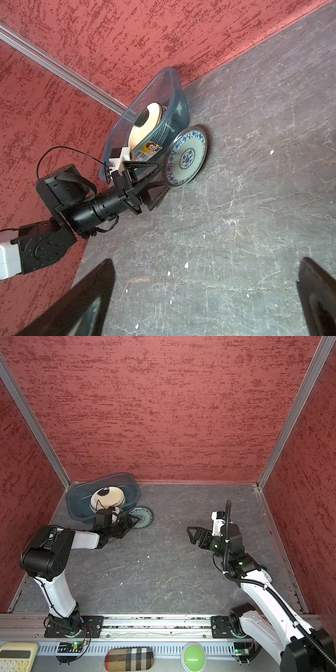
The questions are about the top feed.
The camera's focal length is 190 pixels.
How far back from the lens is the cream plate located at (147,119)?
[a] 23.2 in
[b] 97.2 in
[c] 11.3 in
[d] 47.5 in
a
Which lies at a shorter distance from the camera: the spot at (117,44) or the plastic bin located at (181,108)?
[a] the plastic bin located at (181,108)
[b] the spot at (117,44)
a
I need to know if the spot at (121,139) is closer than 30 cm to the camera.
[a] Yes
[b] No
b
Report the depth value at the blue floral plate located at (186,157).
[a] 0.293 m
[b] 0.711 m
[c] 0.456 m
c
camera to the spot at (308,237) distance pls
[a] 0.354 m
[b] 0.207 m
b
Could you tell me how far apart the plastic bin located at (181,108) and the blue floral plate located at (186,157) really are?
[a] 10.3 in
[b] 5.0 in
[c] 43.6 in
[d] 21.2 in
b
